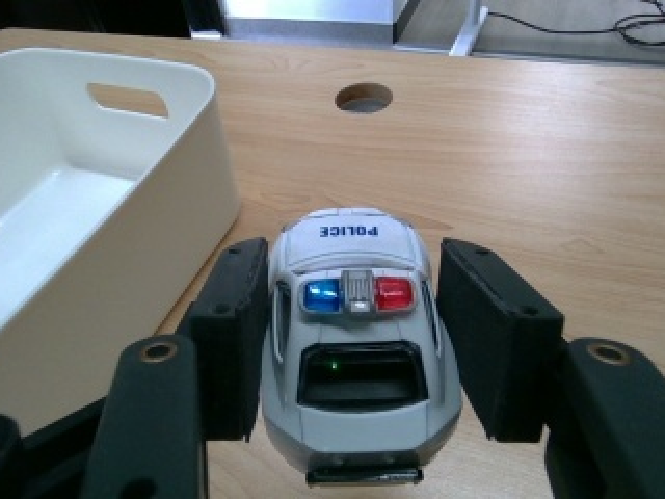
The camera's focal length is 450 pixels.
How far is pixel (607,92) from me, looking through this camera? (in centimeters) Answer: 36.1 cm
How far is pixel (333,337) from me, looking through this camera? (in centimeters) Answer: 7.5 cm
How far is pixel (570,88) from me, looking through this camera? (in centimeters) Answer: 37.0 cm
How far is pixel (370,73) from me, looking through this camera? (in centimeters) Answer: 41.4 cm
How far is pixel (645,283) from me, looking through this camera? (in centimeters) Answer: 24.6 cm
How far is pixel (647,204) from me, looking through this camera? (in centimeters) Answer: 28.2 cm
